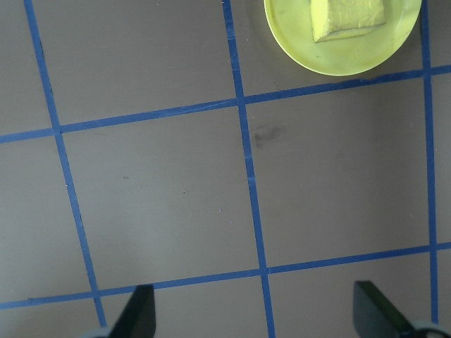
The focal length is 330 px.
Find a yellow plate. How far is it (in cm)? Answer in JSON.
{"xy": [345, 56], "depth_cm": 40.6}
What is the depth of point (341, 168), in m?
0.438
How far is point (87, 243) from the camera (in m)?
0.461
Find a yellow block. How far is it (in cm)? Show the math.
Location: (337, 19)
Edge pixels: (312, 21), (384, 14)
Size in pixels = √((384 − 312)² + (21 − 14)²) = 72 px
Real size ≈ 7.9 cm
Distance = focal length × real size / size in pixels = 330 × 7.9 / 72 = 36.2 cm
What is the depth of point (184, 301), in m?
0.477
